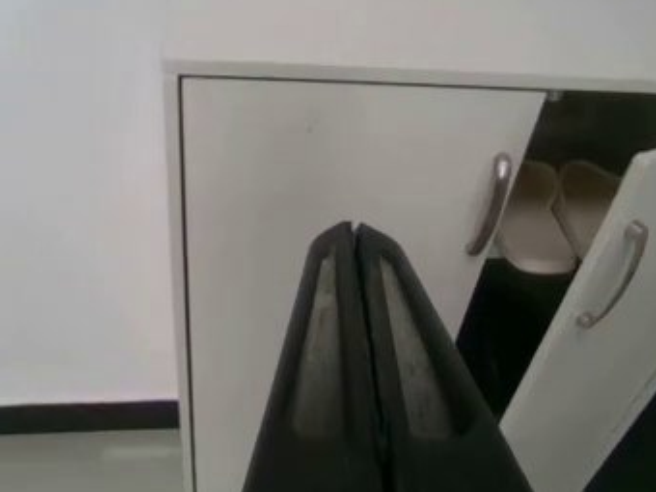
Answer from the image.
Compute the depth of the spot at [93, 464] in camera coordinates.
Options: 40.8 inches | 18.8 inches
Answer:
40.8 inches
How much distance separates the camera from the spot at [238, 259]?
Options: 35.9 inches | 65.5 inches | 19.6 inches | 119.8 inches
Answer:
19.6 inches
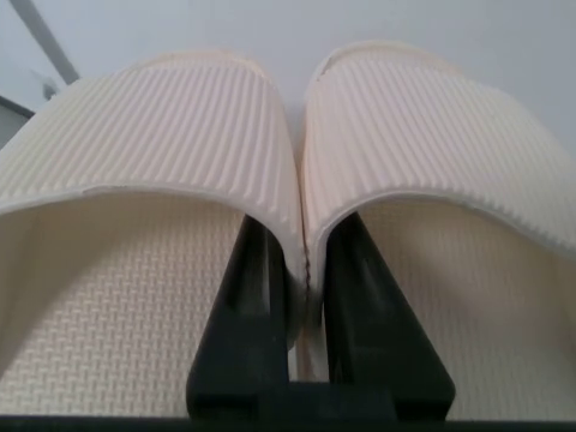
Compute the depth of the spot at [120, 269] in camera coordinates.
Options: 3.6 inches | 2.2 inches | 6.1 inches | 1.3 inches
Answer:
6.1 inches
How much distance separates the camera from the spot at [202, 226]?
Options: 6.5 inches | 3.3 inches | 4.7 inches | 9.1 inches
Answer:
6.5 inches
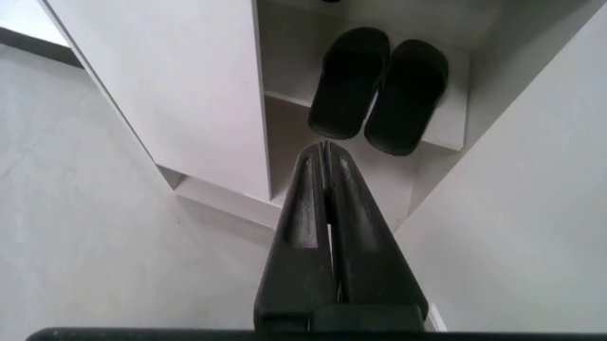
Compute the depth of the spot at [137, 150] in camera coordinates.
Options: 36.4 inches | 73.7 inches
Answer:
36.4 inches
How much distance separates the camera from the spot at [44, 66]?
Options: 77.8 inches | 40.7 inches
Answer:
40.7 inches
